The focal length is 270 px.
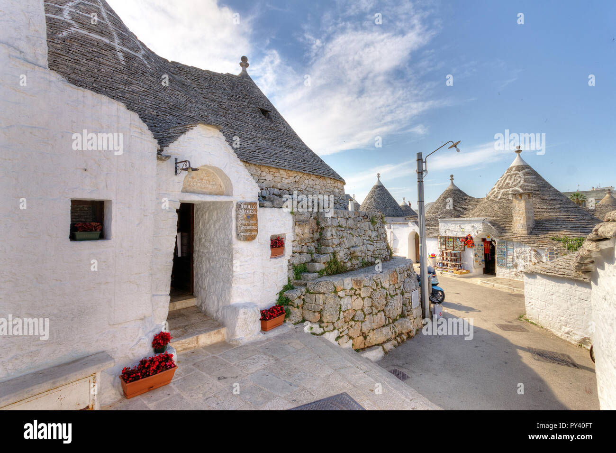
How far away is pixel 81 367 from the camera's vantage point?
2895mm

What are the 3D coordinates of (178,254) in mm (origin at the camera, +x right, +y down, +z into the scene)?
(-3435, 731, 7148)

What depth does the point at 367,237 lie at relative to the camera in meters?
8.87

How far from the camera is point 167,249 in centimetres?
431

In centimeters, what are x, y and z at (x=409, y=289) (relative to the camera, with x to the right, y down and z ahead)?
(324, 200, 858)

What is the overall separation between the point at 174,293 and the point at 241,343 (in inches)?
106

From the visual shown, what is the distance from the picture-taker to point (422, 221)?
930 cm

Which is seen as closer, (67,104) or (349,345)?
(67,104)

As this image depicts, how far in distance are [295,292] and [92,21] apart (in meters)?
7.85

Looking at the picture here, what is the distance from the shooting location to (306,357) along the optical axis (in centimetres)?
457

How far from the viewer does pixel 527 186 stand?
15.6 metres

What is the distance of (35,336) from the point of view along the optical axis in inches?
111

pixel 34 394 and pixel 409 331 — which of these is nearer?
pixel 34 394

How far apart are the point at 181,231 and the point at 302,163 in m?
4.20

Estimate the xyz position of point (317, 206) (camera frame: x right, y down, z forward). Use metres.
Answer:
(0.28, -0.59, 7.80)

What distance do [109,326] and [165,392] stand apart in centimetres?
111

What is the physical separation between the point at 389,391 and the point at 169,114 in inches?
269

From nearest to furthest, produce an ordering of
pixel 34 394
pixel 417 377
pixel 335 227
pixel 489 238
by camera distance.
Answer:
pixel 34 394 → pixel 417 377 → pixel 335 227 → pixel 489 238

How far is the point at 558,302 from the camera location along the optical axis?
326 inches

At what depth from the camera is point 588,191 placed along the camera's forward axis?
45.1 m

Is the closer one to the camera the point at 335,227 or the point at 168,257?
the point at 168,257

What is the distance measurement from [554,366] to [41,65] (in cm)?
1102

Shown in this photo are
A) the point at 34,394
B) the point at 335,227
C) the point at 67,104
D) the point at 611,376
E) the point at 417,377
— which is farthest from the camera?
the point at 335,227
